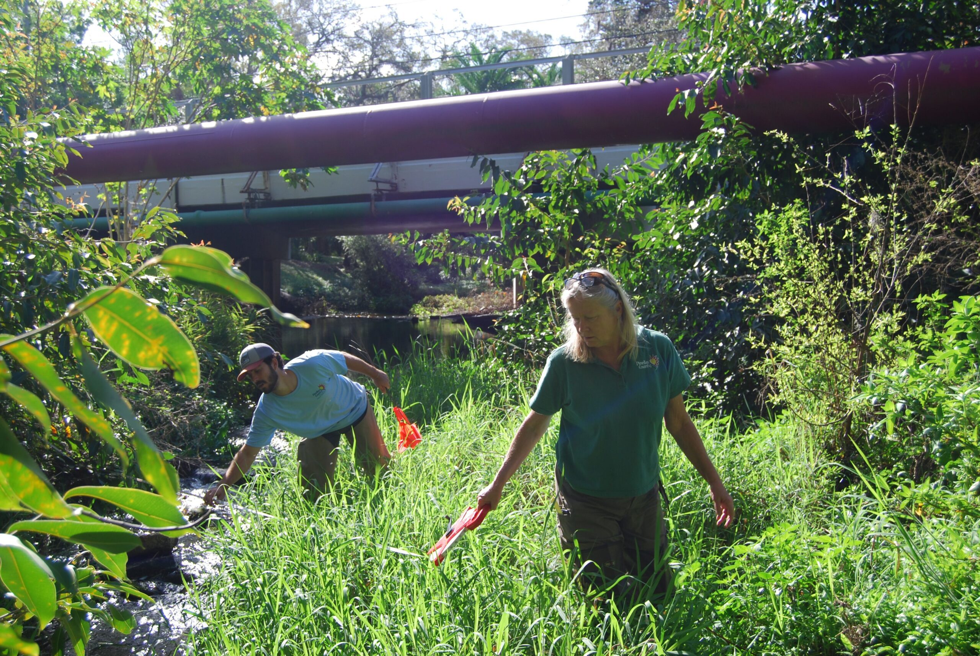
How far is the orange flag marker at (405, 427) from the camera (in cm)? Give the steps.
Opposite edges: (396, 406), (401, 452)
True span parallel to the image plane ≈ 32.5 cm
Span in pixels = √((401 - 396)² + (452 - 406)²) = 46 px
Focal length ≈ 770 px
Depth = focal length × true span / span in pixels = 770 × 32.5 / 46 = 544.0 cm
